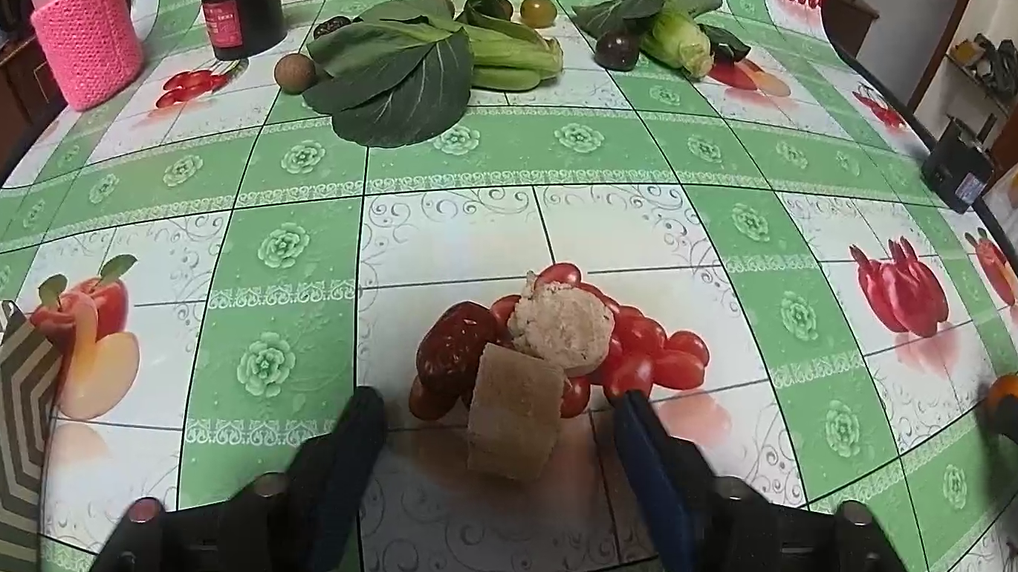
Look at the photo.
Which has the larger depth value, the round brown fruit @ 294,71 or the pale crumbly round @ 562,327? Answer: Looks like the round brown fruit.
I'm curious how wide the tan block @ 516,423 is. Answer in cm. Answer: That'd be about 2.2 cm.
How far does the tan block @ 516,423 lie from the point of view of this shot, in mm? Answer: Approximately 105 mm.
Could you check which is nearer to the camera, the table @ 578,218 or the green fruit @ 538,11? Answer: The table, it seems.
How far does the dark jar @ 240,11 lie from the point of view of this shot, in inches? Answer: Roughly 8.9 in.
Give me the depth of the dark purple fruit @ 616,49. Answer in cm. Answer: Looks like 24.6 cm.
